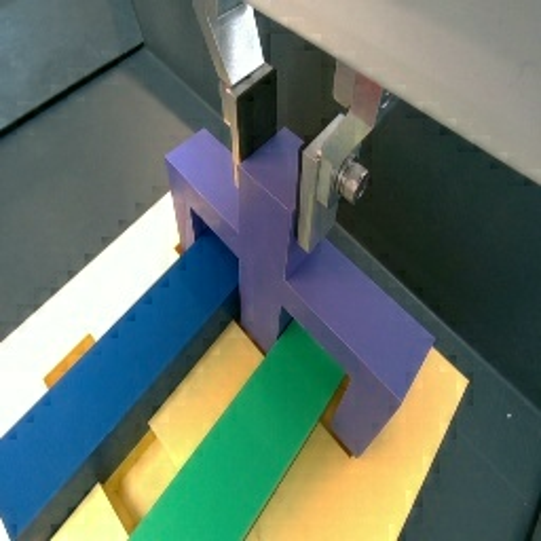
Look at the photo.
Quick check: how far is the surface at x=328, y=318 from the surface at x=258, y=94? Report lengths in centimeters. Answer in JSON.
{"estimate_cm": 8.1}
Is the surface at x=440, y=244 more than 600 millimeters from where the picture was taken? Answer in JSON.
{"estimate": false}
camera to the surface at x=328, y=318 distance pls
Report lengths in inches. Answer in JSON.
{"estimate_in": 6.1}
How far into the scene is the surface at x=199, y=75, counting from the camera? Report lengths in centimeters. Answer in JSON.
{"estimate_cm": 37.7}
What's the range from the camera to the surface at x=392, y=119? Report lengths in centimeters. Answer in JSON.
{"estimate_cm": 24.7}
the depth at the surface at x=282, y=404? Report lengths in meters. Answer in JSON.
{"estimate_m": 0.171}
